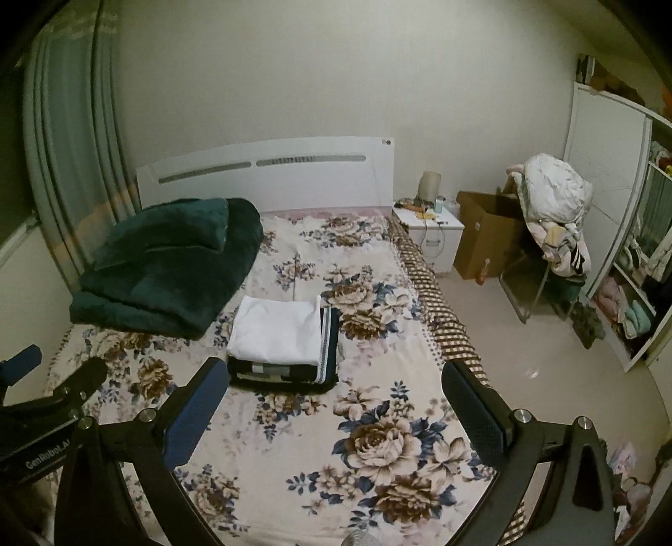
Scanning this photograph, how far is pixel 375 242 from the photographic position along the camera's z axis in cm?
133.9

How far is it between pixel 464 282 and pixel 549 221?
2.821ft

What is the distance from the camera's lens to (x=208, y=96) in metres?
1.176

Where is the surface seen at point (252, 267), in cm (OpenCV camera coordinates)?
(-38.4, -8.6, 117.4)

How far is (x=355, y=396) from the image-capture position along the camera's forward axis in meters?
0.692

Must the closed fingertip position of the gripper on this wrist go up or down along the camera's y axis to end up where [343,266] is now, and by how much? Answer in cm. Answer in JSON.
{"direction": "up", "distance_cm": 12.1}

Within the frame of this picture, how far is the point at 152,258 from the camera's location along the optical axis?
2.955 feet

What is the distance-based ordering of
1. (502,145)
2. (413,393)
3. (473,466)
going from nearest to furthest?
1. (473,466)
2. (413,393)
3. (502,145)

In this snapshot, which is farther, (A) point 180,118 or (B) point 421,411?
(A) point 180,118

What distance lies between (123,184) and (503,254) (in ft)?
9.724

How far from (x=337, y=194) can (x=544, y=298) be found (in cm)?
199.1

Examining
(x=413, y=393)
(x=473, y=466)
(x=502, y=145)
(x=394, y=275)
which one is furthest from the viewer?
(x=502, y=145)

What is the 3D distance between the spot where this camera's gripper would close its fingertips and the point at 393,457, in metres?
0.598

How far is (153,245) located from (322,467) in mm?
1069

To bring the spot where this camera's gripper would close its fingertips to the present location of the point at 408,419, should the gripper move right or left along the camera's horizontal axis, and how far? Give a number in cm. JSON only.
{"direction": "right", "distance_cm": 20.5}

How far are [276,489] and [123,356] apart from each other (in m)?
0.748

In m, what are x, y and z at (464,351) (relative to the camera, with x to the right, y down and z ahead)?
(0.454, 0.230, 0.795)

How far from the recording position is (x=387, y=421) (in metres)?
0.627

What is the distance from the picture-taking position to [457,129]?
4.833 feet

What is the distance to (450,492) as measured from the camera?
1.455 ft

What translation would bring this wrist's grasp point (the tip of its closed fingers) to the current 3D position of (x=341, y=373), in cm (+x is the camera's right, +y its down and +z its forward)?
(2.3, 23.1, 62.4)

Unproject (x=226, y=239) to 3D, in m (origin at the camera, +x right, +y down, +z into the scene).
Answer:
(-0.503, -0.215, 1.123)

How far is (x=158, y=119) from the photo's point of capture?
3.878ft

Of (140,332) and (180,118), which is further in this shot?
(180,118)

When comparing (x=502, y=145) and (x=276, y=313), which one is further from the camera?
(x=502, y=145)

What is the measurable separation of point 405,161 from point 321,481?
1.852 m

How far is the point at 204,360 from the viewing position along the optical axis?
76.2cm
